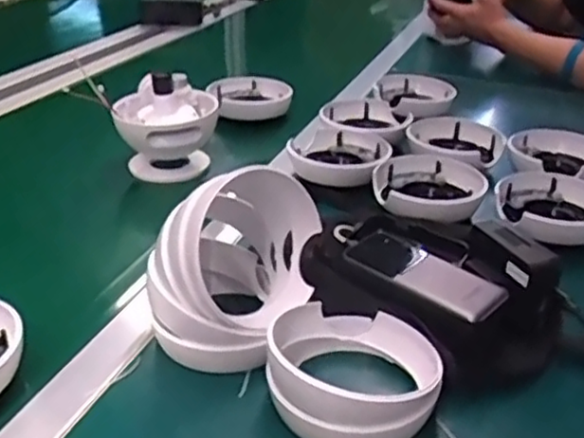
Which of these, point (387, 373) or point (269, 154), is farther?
point (269, 154)

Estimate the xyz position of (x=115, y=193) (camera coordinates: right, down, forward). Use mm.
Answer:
(-205, -29, 824)

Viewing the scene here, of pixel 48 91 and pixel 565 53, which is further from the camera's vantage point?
pixel 565 53

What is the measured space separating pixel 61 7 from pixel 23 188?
1526 millimetres

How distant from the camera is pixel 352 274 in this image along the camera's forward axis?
55.9 centimetres

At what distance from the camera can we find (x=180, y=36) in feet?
5.012

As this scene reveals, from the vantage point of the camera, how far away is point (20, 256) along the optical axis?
0.792 metres

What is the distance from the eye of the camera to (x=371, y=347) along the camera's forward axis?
515mm

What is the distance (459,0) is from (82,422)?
1112 mm

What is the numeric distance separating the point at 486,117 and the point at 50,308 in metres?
0.966

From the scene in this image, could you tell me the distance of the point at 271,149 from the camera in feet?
3.288

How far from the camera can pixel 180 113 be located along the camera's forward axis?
0.810 meters

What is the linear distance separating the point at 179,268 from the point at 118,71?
1.119 metres

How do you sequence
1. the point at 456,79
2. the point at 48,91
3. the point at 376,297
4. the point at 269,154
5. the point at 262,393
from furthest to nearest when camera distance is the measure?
the point at 456,79
the point at 269,154
the point at 48,91
the point at 376,297
the point at 262,393

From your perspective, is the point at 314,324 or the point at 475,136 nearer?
the point at 314,324

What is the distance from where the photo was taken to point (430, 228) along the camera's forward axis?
2.065ft

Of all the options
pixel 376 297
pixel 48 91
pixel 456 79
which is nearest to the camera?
pixel 376 297

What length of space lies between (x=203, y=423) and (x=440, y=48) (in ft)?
3.813

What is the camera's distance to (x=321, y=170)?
746 mm

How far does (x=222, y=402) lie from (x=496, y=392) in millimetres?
191

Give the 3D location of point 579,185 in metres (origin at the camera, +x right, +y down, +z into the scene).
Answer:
(0.308, -0.036, 0.734)

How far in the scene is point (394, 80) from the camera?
3.465 ft

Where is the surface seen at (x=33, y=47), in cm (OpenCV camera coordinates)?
(-74.5, -49.5, 206.4)
